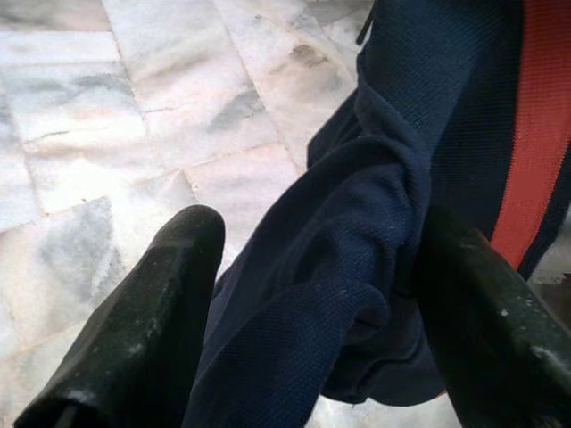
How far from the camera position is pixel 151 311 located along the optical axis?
0.06 metres

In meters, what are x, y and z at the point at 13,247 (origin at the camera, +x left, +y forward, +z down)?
(0.547, 0.712, 0.057)

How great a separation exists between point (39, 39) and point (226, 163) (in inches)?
22.67

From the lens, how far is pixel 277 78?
104.6 cm

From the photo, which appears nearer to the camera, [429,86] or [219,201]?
[429,86]

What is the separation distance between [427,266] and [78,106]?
38.91 inches

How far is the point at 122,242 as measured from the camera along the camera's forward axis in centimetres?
76.5

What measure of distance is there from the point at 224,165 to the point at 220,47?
1.277 feet

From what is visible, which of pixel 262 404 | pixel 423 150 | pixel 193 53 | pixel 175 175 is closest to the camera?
pixel 262 404

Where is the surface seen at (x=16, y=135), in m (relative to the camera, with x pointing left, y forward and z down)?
(0.611, 0.802, -0.188)

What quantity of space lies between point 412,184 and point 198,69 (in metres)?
1.03

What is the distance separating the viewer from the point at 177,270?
6.6 cm

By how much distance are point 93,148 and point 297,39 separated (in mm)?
698

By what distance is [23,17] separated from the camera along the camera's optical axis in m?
0.92

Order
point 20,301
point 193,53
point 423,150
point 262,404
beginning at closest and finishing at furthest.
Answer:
point 262,404 < point 423,150 < point 20,301 < point 193,53

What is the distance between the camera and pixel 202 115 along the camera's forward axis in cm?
93.1

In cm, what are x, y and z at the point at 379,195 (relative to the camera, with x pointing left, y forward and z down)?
(-2.0, 7.9, -0.5)

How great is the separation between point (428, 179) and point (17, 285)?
32.77 inches

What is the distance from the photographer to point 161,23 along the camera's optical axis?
101.2 centimetres

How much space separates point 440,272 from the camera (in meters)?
0.07

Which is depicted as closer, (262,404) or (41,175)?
(262,404)

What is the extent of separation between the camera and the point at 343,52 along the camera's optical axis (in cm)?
111.5
